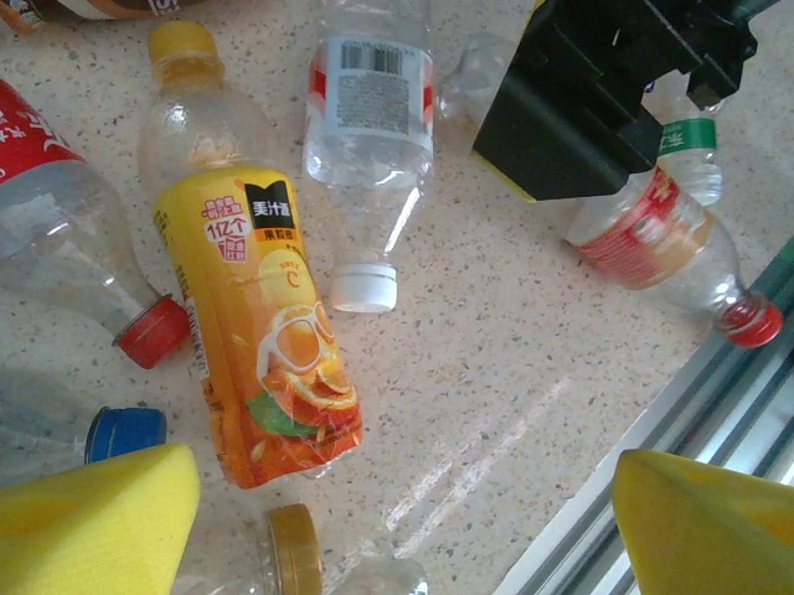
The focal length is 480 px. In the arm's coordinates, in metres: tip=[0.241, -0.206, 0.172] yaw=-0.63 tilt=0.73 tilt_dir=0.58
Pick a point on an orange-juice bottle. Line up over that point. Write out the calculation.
Orange-juice bottle: at (279, 393)
Going straight down, the gripper lands at: (326, 433)
Offset right in the image ≈ -0.019 m
Offset up in the image ≈ 0.016 m
Image right, in the arm's axes = (cos(yaw), sin(yaw)) = (cos(-0.63), sin(-0.63)) = (0.808, -0.589)
Image up, in the arm's axes = (-sin(yaw), cos(yaw)) = (0.589, 0.808)
Move = offset right * image right + offset up * image up = -0.019 * (0.808, -0.589) + 0.016 * (0.589, 0.808) = (-0.006, 0.024) m
Goal = tip + move = (0.241, -0.206) + (-0.006, 0.024) = (0.235, -0.182) m
Length of the move = sqrt((-0.006)^2 + 0.024^2) = 0.025 m
Lined up to begin with (within 0.02 m)? 0.025 >= 0.02, so no
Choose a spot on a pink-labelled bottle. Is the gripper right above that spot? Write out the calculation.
Pink-labelled bottle: at (67, 257)
Going straight down, the gripper lands at: (326, 433)
Offset right in the image ≈ -0.104 m
Offset up in the image ≈ 0.069 m
Image right, in the arm's axes = (cos(yaw), sin(yaw)) = (cos(-0.63), sin(-0.63)) = (0.808, -0.589)
Image up, in the arm's axes = (-sin(yaw), cos(yaw)) = (0.589, 0.808)
Move = offset right * image right + offset up * image up = -0.104 * (0.808, -0.589) + 0.069 * (0.589, 0.808) = (-0.043, 0.117) m
Goal = tip + move = (0.241, -0.206) + (-0.043, 0.117) = (0.198, -0.089) m
Length of the move = sqrt((-0.043)^2 + 0.117^2) = 0.125 m
Lined up (within 0.02 m)? 0.125 >= 0.02, so no
